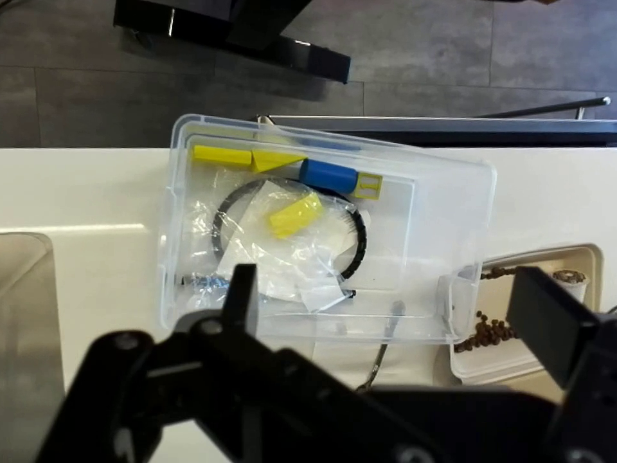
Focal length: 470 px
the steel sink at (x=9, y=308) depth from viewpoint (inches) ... 19.1
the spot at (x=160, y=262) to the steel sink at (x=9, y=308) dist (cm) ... 16.5
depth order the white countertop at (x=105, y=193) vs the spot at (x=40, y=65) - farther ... spot at (x=40, y=65)
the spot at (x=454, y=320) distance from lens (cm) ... 61.3
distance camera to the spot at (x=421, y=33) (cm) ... 151.9
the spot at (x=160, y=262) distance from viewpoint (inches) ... 19.4
